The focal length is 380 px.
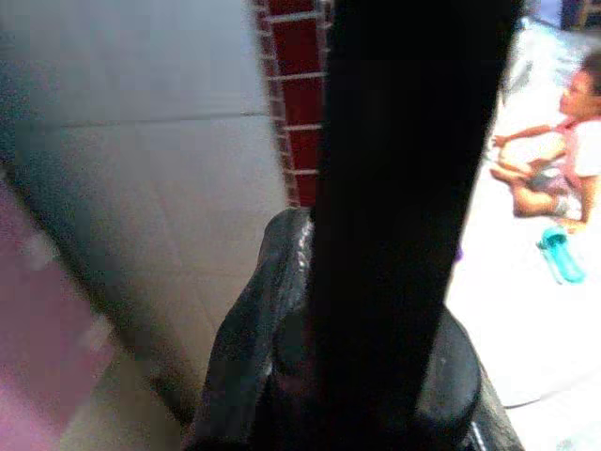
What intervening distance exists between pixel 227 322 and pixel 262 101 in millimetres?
358

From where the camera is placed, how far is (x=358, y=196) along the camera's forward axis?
0.151ft

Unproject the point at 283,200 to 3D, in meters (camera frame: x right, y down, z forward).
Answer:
(-0.023, -0.028, 0.462)

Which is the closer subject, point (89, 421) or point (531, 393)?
point (89, 421)

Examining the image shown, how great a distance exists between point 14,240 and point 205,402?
0.424 meters

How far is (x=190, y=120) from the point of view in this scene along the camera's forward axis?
1.409ft

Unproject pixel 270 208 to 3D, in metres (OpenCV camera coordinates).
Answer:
(-0.038, -0.020, 0.474)

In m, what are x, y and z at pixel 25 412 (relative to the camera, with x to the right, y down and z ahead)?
(-0.281, 0.191, 0.392)

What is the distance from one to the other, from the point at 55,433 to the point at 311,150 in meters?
0.421

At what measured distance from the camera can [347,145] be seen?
4.4cm

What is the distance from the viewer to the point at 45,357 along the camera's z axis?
0.414 meters

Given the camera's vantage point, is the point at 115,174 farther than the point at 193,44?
Yes

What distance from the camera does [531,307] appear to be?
1021mm

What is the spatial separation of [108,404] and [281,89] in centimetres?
46.2

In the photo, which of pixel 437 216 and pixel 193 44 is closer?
pixel 437 216

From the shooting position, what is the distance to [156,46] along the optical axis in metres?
0.386

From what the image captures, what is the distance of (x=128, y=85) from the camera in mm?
422

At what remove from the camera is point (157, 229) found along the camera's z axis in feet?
1.818

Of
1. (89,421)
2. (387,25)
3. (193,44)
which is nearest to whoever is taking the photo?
(387,25)

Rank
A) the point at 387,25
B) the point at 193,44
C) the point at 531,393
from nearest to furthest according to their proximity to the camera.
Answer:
the point at 387,25 < the point at 193,44 < the point at 531,393

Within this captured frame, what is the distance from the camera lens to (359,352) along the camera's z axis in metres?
0.054

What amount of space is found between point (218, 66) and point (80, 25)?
0.493 feet

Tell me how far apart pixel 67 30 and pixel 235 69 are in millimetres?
184
